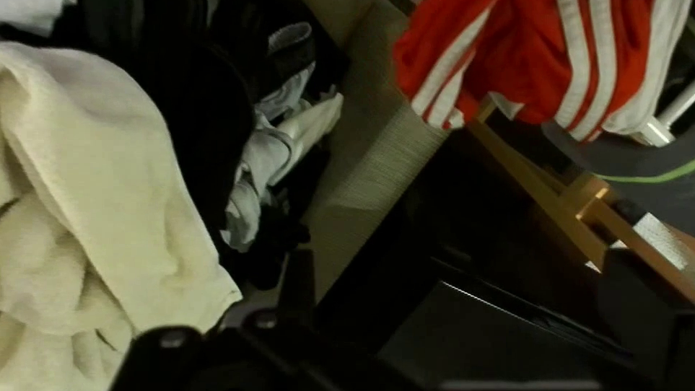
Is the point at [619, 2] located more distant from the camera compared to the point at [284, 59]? No
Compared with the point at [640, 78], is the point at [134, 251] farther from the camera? Yes
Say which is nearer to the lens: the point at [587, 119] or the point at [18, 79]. The point at [587, 119]
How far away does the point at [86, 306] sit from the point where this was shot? 20.3 inches
